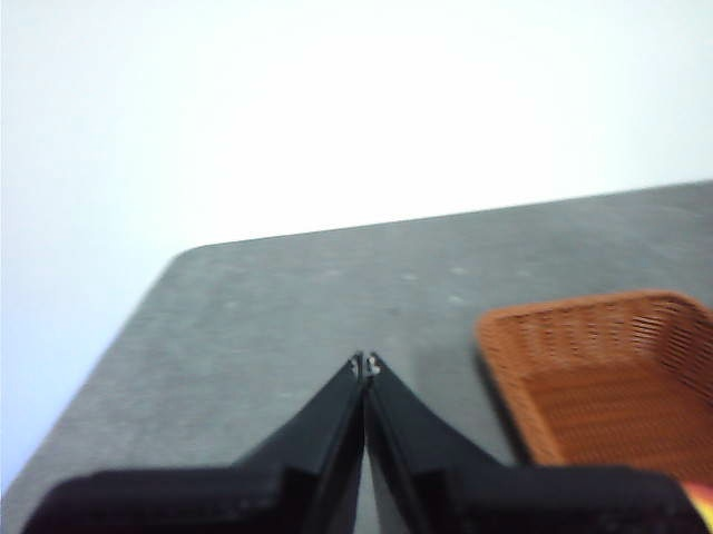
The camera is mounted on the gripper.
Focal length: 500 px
Point column 660, row 79 lies at roughly 74.9 centimetres from the camera.
Of point column 458, row 334 and point column 550, row 445, the one nearer the lens is point column 550, row 445.
The 3D distance between point column 550, row 445 and point column 413, row 129 comes to 54.9 centimetres.
The depth gap between point column 128, row 334 and the farther point column 413, row 129 is 14.6 centimetres.
Weighing point column 410, row 296 against point column 553, row 37 for camera distance, the nearer is point column 410, row 296.
Point column 458, row 334 and point column 410, row 296 are 9.7 centimetres apart.
Point column 660, row 79 and point column 553, row 37 are 18.1 centimetres apart.
